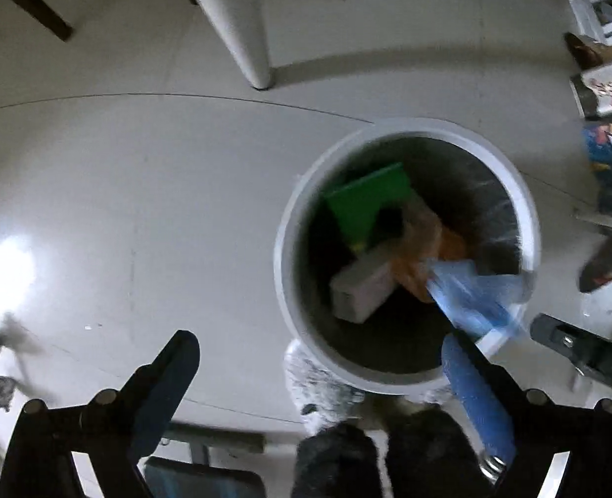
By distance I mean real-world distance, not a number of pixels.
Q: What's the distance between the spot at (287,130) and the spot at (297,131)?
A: I'd say 1.8cm.
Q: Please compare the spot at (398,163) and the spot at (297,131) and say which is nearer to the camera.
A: the spot at (398,163)
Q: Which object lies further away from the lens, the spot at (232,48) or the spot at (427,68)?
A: The spot at (427,68) is more distant.
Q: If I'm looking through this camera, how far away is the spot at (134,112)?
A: I'd say 47.7cm.
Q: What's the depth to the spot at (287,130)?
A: 48.4cm from the camera.
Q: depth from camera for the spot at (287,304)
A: 24.8cm, roughly.
